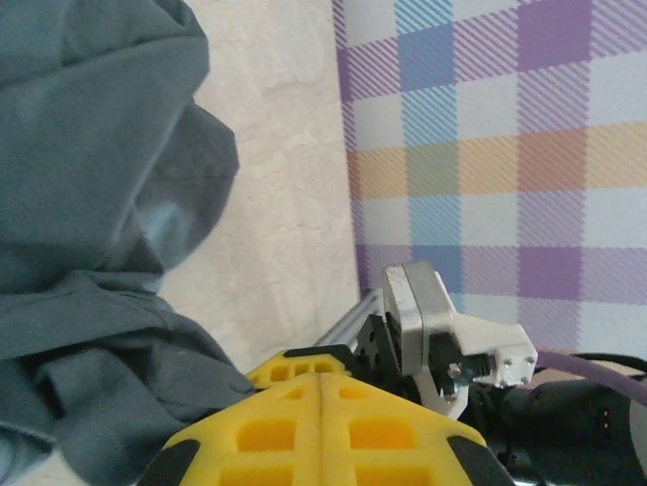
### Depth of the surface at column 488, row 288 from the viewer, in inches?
26.3 inches

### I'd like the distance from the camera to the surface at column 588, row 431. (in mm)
174 millimetres

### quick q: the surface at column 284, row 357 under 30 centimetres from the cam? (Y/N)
Y

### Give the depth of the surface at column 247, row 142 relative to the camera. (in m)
0.428 metres

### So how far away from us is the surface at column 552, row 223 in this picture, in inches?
23.6 inches

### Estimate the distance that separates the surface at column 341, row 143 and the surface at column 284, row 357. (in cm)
46.8 centimetres

